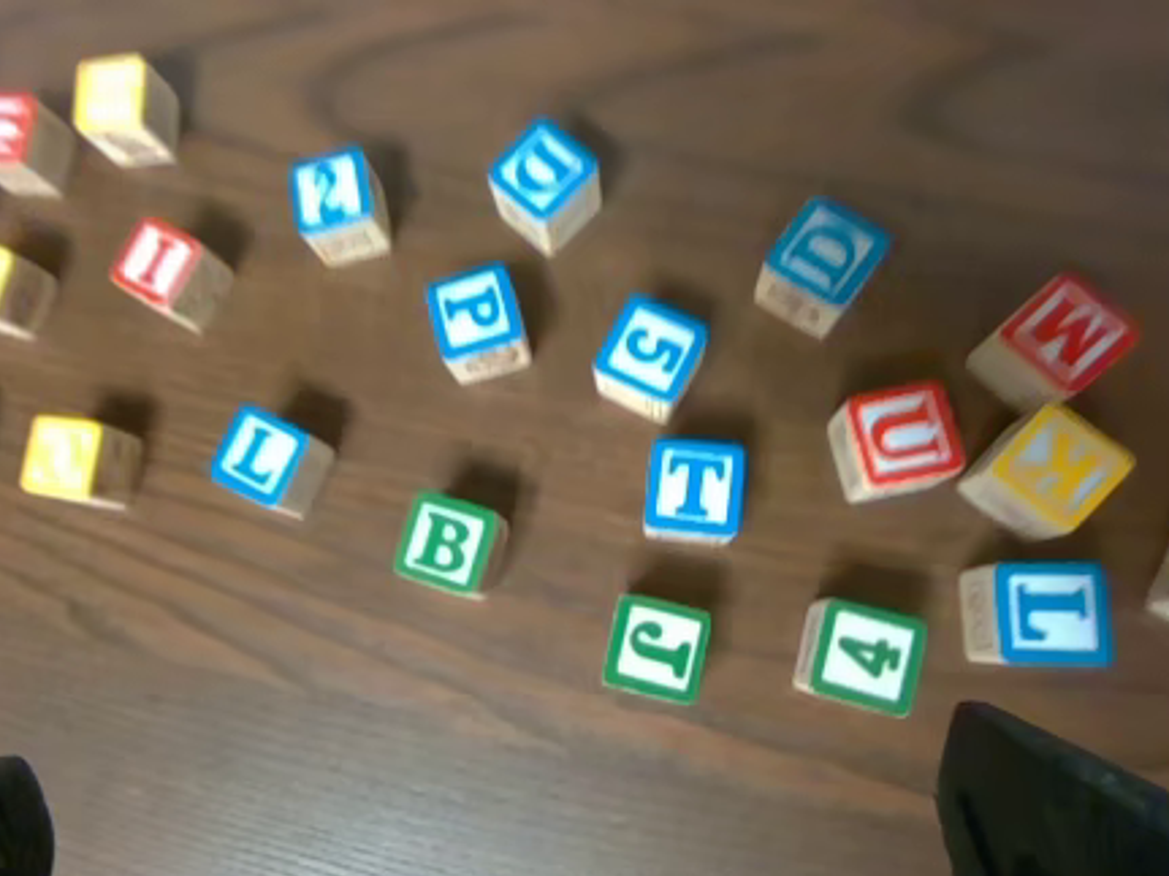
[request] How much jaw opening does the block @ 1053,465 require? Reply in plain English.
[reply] The block @ 1053,465: about 3.9 centimeters.
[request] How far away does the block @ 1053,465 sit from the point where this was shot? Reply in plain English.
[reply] 26.9 centimeters or so.
